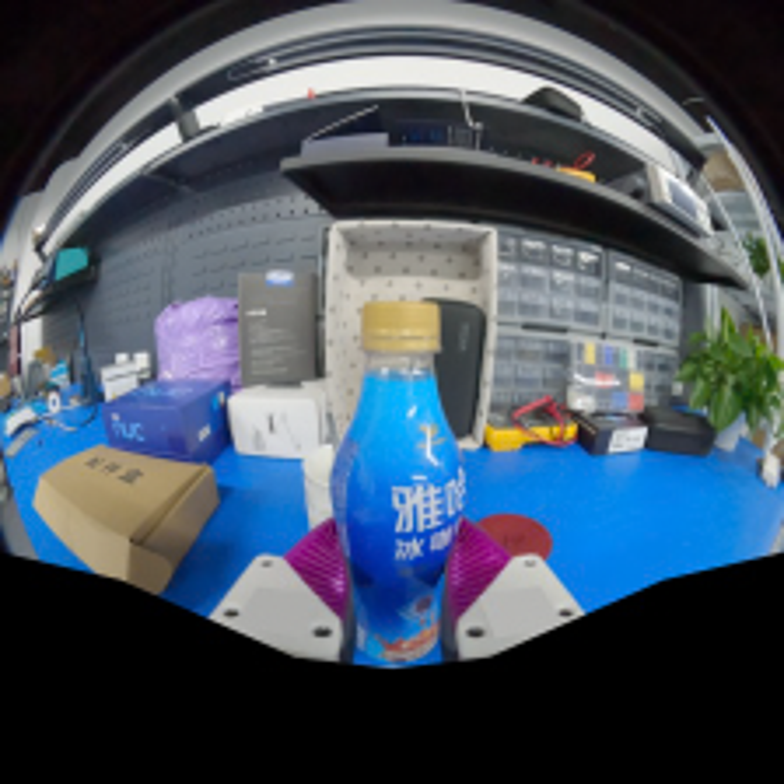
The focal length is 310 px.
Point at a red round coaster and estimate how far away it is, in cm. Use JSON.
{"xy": [519, 533], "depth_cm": 27.6}
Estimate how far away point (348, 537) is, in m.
0.102
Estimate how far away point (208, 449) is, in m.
0.388
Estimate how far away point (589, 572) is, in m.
0.204
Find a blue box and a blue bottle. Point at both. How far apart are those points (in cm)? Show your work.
Blue box: pixel (173, 421), depth ≈ 31.3 cm
Blue bottle: pixel (397, 481), depth ≈ 9.3 cm
Difference across the image ≈ 28.2 cm
Depth difference = 31.3 - 9.3 = 22.0 cm
Total distance = sqrt(difference across the image^2 + depth difference^2) = sqrt(28.2^2 + 22.0^2) = 35.8 cm
